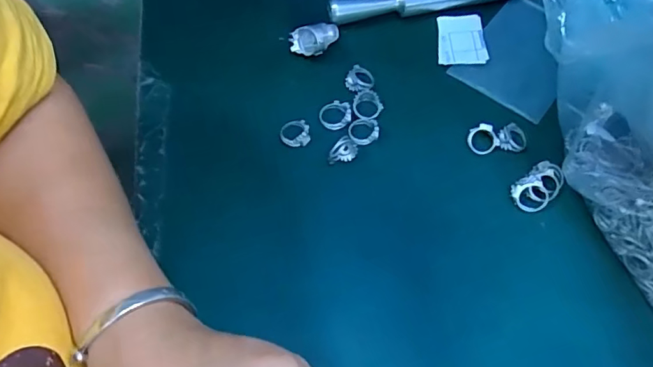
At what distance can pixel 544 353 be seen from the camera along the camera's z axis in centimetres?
30.2

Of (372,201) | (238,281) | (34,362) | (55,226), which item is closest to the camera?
(34,362)

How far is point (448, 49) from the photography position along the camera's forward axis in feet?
1.321

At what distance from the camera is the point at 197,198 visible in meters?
0.344

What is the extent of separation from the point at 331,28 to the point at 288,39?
36mm

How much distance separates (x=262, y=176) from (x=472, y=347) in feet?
0.585

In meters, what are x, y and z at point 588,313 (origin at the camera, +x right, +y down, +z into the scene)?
(0.164, 0.082, 0.311)

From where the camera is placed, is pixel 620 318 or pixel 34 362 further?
pixel 620 318

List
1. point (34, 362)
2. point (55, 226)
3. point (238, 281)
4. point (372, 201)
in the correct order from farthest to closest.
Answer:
point (372, 201), point (238, 281), point (55, 226), point (34, 362)

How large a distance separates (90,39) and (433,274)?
1409 millimetres

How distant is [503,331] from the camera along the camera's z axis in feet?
1.016

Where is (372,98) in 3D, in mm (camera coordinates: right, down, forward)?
(35, -64, 377)

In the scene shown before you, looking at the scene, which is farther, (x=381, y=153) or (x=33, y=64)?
(x=381, y=153)

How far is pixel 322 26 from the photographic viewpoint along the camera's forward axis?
0.391 metres

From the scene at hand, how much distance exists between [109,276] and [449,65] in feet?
0.965

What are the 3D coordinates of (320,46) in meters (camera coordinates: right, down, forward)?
(-0.005, -0.107, 0.387)

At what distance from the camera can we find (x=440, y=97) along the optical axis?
1.264 feet

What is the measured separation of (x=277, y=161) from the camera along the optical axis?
356mm

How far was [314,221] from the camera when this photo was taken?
33.7 centimetres

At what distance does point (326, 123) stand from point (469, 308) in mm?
162

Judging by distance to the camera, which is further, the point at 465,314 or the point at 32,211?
the point at 465,314

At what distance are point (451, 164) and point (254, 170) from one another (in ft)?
0.463

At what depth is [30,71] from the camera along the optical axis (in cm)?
23.4
